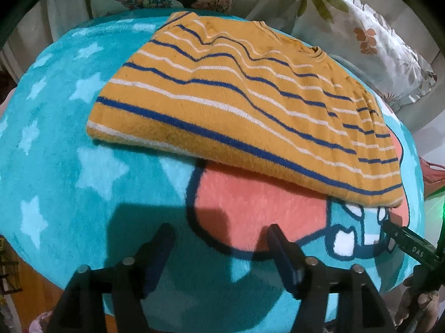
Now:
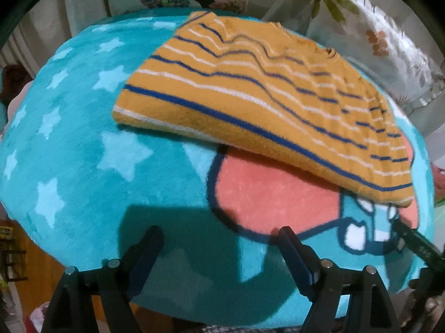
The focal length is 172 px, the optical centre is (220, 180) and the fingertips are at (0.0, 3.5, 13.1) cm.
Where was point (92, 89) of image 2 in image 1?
[70, 100]
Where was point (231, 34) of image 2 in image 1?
[211, 36]
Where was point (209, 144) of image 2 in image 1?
[187, 158]
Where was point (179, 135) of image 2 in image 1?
[154, 150]
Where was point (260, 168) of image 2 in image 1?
[241, 182]
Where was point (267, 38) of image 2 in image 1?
[250, 39]
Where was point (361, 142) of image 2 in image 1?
[349, 147]
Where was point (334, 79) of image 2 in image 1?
[320, 80]
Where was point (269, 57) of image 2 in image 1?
[252, 59]
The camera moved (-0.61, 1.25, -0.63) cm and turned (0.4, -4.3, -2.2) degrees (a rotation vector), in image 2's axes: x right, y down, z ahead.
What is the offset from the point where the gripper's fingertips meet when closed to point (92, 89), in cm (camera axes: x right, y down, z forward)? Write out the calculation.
Same point in image 1: (70, 100)
Lens distortion: large, but it mostly cancels out here
With the camera's turn undone = (70, 100) rotated by (-0.4, 4.3, 2.2) degrees = (95, 101)
Shift in y = 101 - 89 = 12 px
Pixels from centre = 101 - 180 = -79 px
Depth = (focal length * move down - pixels from centre * move ahead) / shift = (172 * 1.25 - (-79) * (-0.63)) / 12 = (215 - 49.77) / 12 = 165.23 / 12 = 13.8 cm
Right of the camera ≈ -15.1 cm
Down from the camera ≈ -10.8 cm
From the fingertips = (right, down, depth) - fingertips = (-15.1, -10.8, 13.8) - (0.0, 3.5, 13.1) = (-15.1, -14.3, 0.7) cm
Is that point where the fingertips would close? no
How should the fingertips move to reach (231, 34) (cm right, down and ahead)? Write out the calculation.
Same point in image 1: (211, 36)
Lens distortion: too large to triangulate
Depth by eye ≈ 15.5 cm
Right of the camera ≈ 1.3 cm
Down from the camera ≈ -18.2 cm
From the fingertips = (right, down, depth) - fingertips = (1.3, -18.2, 15.5) - (0.0, 3.5, 13.1) = (1.3, -21.7, 2.4) cm
Is that point where the fingertips would close? no
